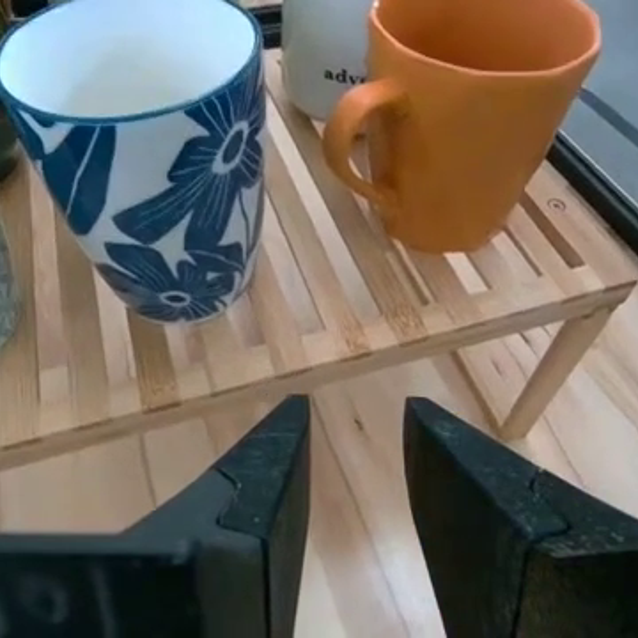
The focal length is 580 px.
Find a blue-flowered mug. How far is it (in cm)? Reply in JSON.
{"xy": [158, 149], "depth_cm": 17.0}
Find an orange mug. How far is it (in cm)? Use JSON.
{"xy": [484, 107], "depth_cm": 20.7}
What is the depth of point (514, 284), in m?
0.27
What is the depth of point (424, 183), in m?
0.24
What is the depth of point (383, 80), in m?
0.22
